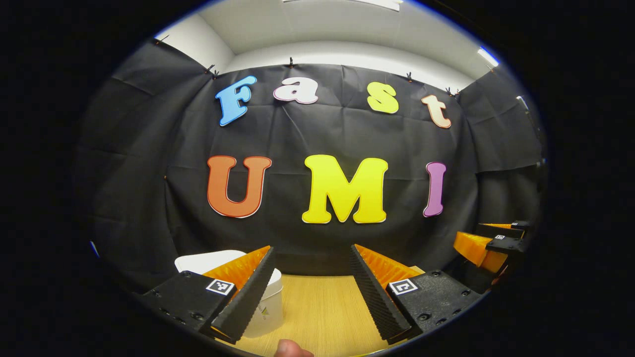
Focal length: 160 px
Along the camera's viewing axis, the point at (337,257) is 60.0 centimetres out.
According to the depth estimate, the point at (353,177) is 62.0 centimetres from the camera.
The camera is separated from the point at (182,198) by 56.3 centimetres.
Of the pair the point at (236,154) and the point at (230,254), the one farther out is the point at (236,154).
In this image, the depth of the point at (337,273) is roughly 62.0 centimetres.
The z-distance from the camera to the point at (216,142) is 63.4 centimetres.
